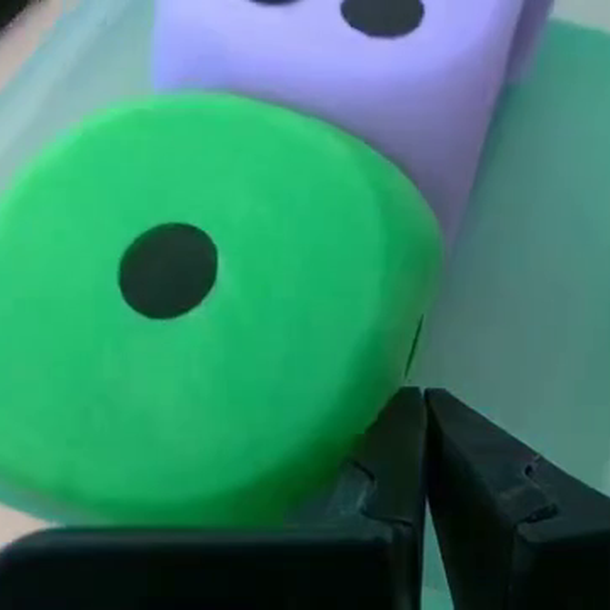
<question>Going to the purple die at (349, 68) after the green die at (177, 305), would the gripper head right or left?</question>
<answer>Right.</answer>
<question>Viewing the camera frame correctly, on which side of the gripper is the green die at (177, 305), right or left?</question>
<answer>Left.</answer>
